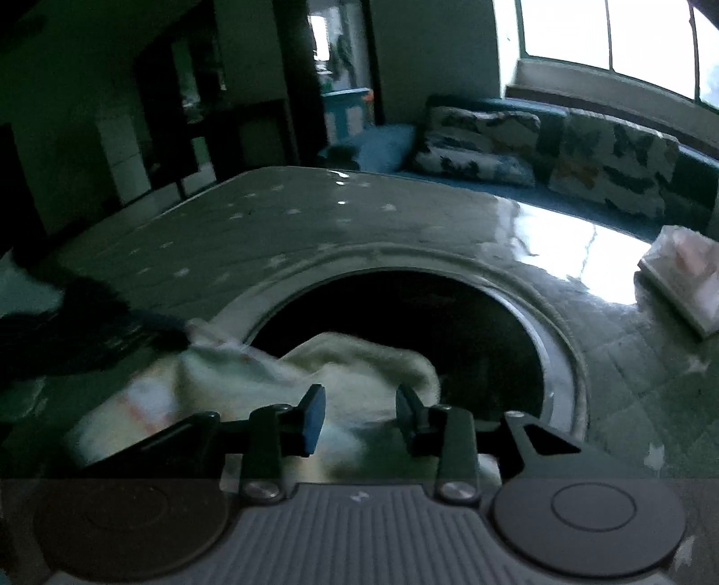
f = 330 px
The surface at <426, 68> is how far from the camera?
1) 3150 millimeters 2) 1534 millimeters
2
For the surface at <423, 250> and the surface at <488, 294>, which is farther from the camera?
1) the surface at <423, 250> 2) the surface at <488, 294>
1
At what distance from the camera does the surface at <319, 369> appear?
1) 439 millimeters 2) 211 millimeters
2
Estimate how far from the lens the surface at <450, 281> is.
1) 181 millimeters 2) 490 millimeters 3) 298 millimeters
3
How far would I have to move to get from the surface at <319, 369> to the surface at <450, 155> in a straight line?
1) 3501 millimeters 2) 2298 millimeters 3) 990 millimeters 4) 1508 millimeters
4
